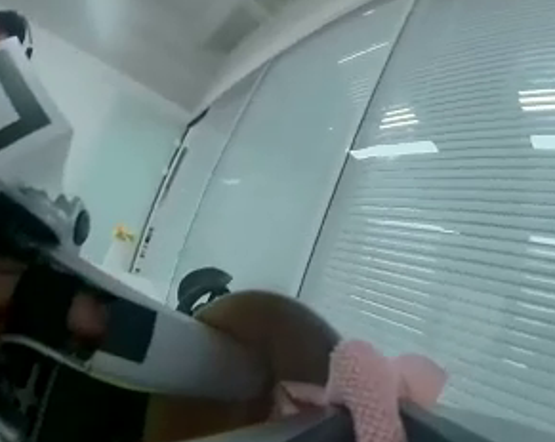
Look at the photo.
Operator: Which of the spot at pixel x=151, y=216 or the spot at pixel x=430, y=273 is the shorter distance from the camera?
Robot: The closer one is the spot at pixel x=430, y=273.
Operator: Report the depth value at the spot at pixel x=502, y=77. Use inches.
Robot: 17.2 inches or so.
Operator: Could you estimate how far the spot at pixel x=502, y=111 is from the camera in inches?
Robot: Roughly 16.2 inches from the viewpoint.
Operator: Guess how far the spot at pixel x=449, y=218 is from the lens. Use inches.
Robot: About 16.7 inches.
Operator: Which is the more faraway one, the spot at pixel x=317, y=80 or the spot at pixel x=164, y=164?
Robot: The spot at pixel x=164, y=164 lies farther out.
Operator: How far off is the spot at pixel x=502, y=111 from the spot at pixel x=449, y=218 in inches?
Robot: About 9.4 inches, straight-line.
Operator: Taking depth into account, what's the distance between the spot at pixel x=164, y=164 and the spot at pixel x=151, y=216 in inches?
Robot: Close to 23.4 inches.
